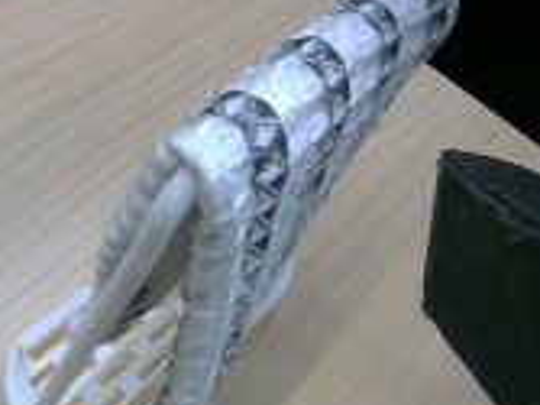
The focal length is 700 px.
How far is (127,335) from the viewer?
0.321 meters

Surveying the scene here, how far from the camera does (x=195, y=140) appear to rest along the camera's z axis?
15.0cm

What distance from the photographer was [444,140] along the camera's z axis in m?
0.522

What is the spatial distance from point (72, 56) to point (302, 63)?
28.4cm

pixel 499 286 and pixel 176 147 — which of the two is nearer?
pixel 499 286

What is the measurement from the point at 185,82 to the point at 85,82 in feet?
0.223

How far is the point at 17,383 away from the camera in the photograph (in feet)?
0.901

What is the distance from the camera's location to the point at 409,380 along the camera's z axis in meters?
0.389

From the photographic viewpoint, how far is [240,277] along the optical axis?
18.0 cm

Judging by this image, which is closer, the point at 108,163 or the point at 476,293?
the point at 476,293

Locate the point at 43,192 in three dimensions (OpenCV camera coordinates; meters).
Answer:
(-0.119, -0.005, 0.358)

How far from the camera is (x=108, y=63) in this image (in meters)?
0.433

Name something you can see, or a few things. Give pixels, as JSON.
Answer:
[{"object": "rack", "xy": [95, 377]}]

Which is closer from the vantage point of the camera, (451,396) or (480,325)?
(480,325)

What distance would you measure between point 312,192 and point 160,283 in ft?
0.173

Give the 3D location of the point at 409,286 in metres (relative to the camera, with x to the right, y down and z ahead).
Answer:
(0.076, 0.047, 0.427)

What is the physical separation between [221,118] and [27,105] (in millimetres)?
265

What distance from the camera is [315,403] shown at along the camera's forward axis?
357 millimetres
